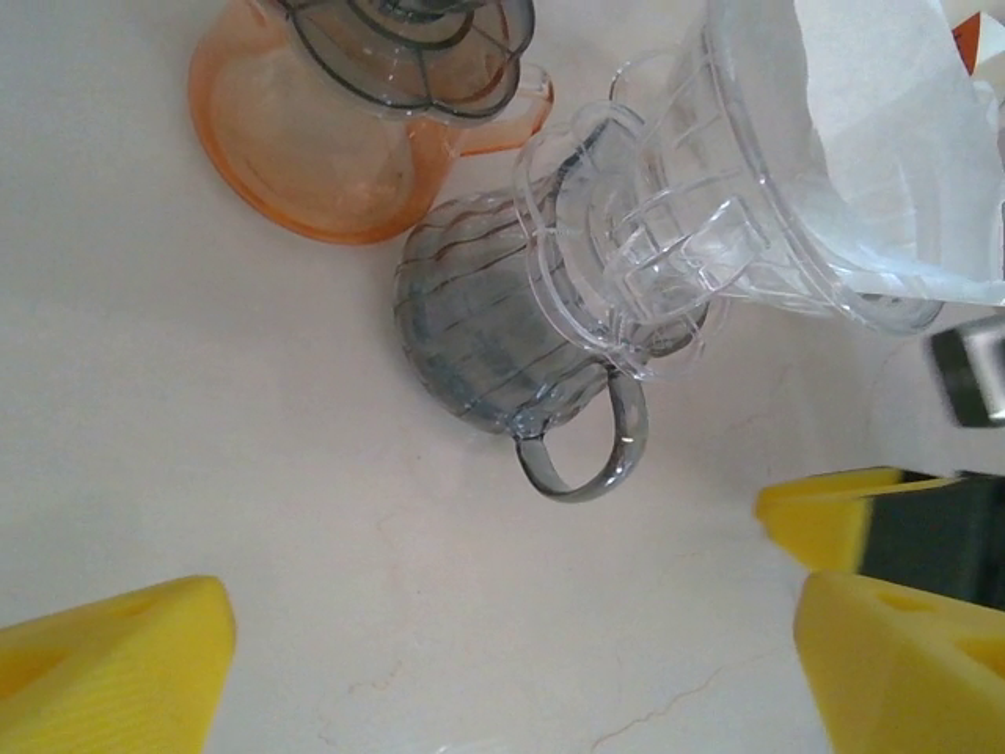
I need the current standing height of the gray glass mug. 10.2 cm
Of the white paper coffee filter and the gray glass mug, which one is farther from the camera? the gray glass mug
